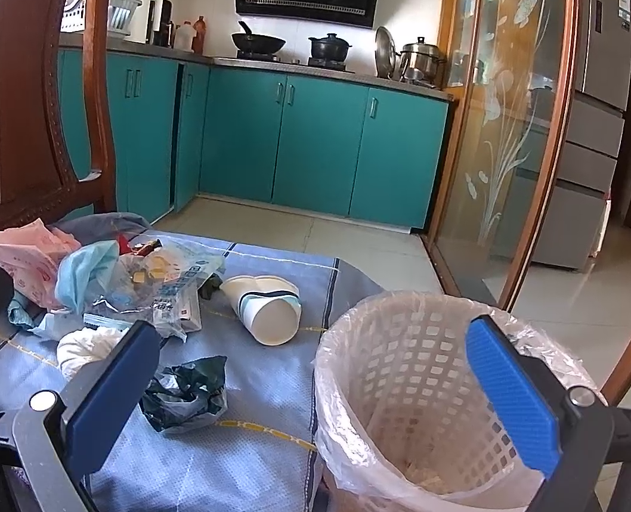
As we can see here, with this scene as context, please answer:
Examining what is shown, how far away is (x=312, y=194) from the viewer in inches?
76.53

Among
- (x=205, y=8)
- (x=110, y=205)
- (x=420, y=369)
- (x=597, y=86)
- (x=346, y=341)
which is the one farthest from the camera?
(x=205, y=8)

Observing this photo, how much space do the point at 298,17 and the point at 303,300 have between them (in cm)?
210.6

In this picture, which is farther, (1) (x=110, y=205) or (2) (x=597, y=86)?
(2) (x=597, y=86)

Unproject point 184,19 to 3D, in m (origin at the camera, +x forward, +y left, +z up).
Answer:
(2.011, 0.909, 1.588)

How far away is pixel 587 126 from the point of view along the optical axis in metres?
1.451

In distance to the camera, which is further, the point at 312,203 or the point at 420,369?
the point at 312,203

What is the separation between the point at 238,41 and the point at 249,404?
6.739 ft

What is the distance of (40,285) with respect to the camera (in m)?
0.325

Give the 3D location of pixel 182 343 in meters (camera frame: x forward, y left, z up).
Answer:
(0.346, 0.133, -0.091)

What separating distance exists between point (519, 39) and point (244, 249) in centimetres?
111.8

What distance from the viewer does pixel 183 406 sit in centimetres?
23.8

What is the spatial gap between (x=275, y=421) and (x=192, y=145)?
1.729 metres

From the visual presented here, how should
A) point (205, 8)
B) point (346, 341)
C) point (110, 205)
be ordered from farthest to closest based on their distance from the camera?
point (205, 8) → point (110, 205) → point (346, 341)

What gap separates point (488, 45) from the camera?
3.994ft

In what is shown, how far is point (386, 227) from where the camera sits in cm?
200.0

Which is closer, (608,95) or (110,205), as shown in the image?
(110,205)

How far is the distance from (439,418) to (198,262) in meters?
0.353

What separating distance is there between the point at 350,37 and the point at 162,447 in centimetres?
229.3

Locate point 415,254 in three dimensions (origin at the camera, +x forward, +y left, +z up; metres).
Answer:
(1.768, -0.495, 0.001)

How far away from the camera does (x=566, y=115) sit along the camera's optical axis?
2.257ft

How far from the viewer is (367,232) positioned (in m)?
1.925

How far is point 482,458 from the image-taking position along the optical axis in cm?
37.5
